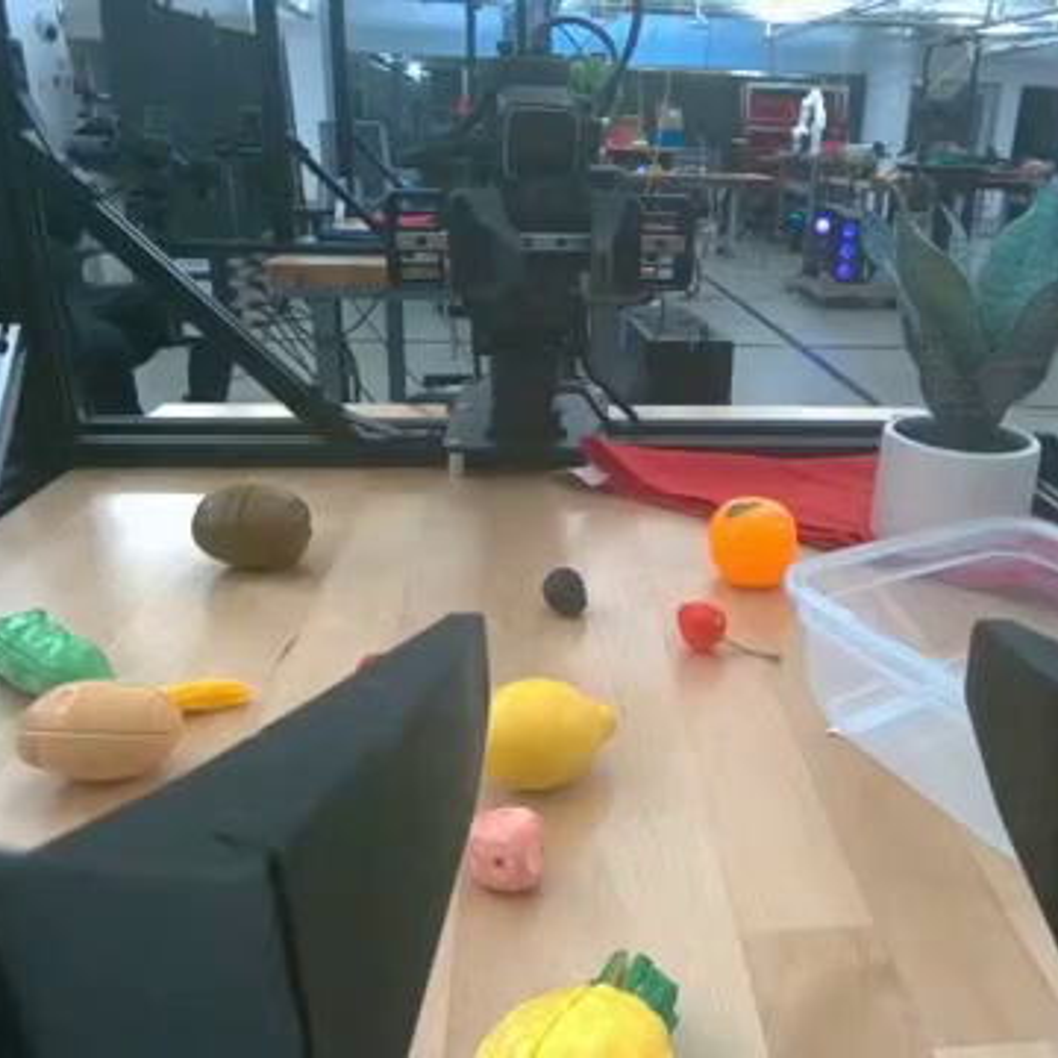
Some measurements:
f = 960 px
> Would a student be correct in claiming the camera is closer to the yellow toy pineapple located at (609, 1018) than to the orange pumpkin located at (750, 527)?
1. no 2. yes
2. yes
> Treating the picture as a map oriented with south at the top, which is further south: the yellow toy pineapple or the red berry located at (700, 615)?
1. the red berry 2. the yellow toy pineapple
1. the red berry
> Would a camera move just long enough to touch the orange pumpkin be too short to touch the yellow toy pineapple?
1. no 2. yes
1. no
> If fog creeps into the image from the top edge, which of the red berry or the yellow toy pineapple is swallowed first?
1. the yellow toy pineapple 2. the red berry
2. the red berry
